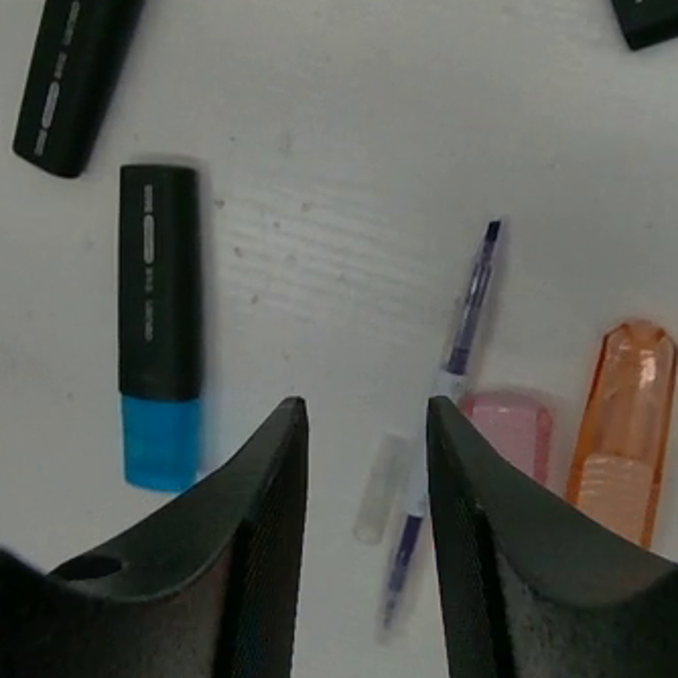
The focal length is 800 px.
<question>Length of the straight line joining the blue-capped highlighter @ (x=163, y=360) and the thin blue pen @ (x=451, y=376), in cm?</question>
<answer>roughly 8.9 cm</answer>
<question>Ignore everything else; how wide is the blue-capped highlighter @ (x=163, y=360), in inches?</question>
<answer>Approximately 1.0 in.</answer>
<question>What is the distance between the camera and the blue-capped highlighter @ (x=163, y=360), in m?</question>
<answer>Roughly 0.247 m.</answer>
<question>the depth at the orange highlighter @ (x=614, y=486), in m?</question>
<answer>Roughly 0.222 m from the viewpoint.</answer>
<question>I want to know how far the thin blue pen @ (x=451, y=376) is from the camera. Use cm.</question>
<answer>I'd say 23.7 cm.</answer>
